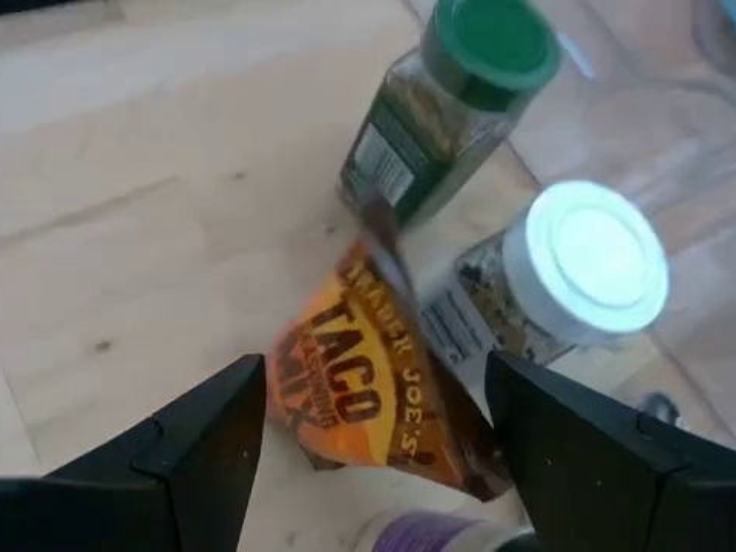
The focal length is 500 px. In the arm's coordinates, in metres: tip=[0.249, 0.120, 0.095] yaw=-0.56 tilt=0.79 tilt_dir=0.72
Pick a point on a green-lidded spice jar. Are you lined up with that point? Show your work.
Green-lidded spice jar: at (446, 106)
Going straight down, the gripper lands at: (363, 372)
Error right in the picture ≈ 0.033 m
Error up in the picture ≈ 0.090 m
Picture right, in the arm's axes = (cos(yaw), sin(yaw)) = (cos(-0.56), sin(-0.56)) = (0.847, -0.531)
Picture up, in the arm's axes = (-sin(yaw), cos(yaw)) = (0.531, 0.847)
Move = error right * picture right + error up * picture up = 0.033 * (0.847, -0.531) + 0.090 * (0.531, 0.847) = (0.076, 0.059) m
New position = tip + move = (0.249, 0.120) + (0.076, 0.059) = (0.325, 0.179) m
Distance to move = sqrt(0.076^2 + 0.059^2) = 0.096 m
Lined up (within 0.02 m)? 0.096 >= 0.02, so no
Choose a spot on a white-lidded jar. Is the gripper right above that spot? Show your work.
White-lidded jar: at (560, 284)
Going straight down, the gripper lands at: (363, 372)
Error right in the picture ≈ 0.049 m
Error up in the picture ≈ 0.024 m
Picture right, in the arm's axes = (cos(yaw), sin(yaw)) = (cos(-0.56), sin(-0.56)) = (0.847, -0.531)
Picture up, in the arm's axes = (-sin(yaw), cos(yaw)) = (0.531, 0.847)
Move = error right * picture right + error up * picture up = 0.049 * (0.847, -0.531) + 0.024 * (0.531, 0.847) = (0.054, -0.006) m
New position = tip + move = (0.249, 0.120) + (0.054, -0.006) = (0.303, 0.114) m
Distance to move = sqrt(0.054^2 + (-0.006)^2) = 0.054 m
Lined up (within 0.02 m)? 0.054 >= 0.02, so no
